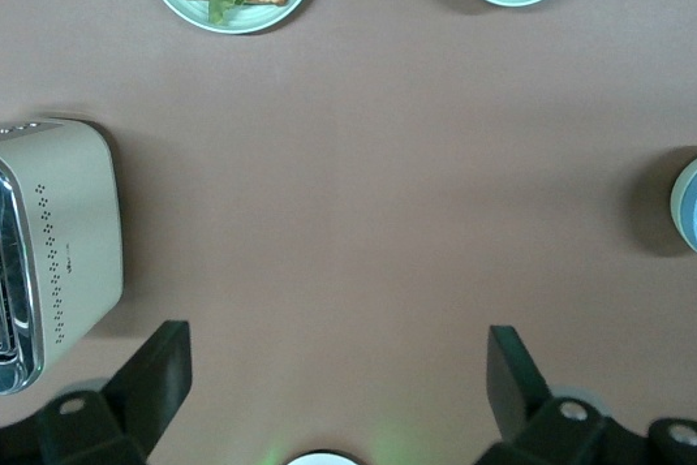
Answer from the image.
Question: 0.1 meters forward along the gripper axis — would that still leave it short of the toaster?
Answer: Yes

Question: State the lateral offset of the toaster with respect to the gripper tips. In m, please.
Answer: left: 0.305

